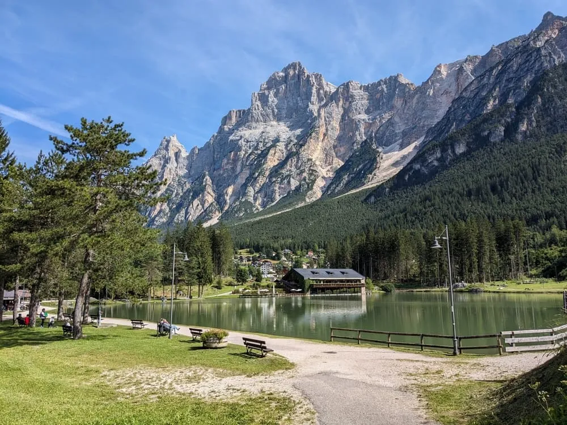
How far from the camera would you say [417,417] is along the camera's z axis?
10258 millimetres

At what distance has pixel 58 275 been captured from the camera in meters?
33.5

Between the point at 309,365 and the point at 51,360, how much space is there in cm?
1330

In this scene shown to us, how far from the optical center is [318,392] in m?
13.1

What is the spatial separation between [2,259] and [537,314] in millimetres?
57538

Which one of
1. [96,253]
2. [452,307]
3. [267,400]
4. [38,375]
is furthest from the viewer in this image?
[96,253]

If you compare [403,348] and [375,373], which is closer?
[375,373]

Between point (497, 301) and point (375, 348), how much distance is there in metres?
51.3

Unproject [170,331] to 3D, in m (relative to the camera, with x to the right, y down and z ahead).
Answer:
(-8.87, 9.36, 28.61)

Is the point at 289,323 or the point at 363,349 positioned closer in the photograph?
the point at 363,349

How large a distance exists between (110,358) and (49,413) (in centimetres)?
1011

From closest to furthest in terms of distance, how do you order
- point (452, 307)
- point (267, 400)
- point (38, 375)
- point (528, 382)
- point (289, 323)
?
point (528, 382), point (267, 400), point (38, 375), point (452, 307), point (289, 323)

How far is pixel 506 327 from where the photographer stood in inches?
1416

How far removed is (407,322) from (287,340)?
1872 cm

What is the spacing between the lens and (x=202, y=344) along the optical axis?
81.7 ft

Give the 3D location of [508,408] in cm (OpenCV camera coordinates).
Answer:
(569, 496, 919)

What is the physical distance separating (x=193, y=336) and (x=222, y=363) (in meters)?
10.4

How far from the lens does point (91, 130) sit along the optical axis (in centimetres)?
2647

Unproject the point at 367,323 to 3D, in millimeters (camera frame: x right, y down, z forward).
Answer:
(9816, 12923, 42344)

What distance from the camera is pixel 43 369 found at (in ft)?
54.3

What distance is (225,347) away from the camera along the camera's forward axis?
24.5 m

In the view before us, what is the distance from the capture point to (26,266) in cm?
2977

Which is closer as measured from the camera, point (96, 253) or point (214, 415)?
point (214, 415)
